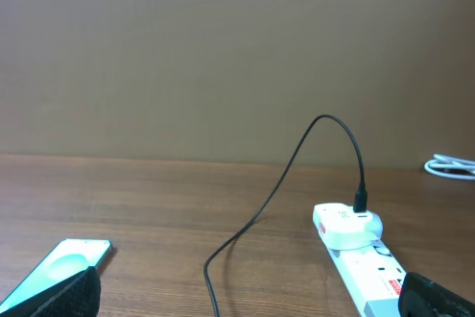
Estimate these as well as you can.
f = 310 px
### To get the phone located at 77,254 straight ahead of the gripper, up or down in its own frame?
It's down.

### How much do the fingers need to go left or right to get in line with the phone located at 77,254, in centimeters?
I'd say 20.9 cm left.

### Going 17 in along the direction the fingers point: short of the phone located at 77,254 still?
no

